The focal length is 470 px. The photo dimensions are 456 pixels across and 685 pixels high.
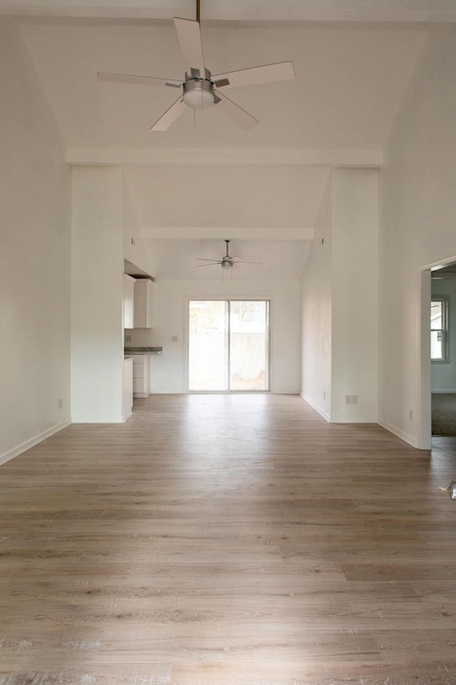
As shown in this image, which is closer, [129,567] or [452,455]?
[129,567]

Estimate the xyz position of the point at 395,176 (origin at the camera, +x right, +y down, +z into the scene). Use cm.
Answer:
(195, -194, 544)

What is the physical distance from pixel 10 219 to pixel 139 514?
9.59ft

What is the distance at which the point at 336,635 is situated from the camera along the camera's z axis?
189cm

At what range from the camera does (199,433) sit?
5.69 meters

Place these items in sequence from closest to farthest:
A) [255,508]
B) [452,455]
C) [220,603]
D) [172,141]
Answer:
1. [220,603]
2. [255,508]
3. [452,455]
4. [172,141]

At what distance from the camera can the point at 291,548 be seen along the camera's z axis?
2.64 metres

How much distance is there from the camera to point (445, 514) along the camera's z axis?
313 centimetres

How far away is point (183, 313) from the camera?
9527 mm

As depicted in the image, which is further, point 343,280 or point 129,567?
point 343,280

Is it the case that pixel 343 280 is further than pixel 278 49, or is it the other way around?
pixel 343 280

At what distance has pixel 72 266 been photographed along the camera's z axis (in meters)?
6.02

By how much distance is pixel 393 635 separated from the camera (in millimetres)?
1885

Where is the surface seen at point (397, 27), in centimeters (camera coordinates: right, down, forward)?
(147, -274, 401)

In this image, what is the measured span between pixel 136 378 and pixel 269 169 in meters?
4.54

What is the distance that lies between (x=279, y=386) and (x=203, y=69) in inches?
290

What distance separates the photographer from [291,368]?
31.5 feet

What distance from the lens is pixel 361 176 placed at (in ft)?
20.1

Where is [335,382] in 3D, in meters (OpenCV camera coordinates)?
(1.40, 0.51, 6.20)

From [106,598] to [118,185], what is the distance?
16.6 ft

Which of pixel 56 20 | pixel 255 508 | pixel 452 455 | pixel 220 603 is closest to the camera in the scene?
pixel 220 603

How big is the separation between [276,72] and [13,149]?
2.80 meters

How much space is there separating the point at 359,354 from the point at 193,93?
4.17m
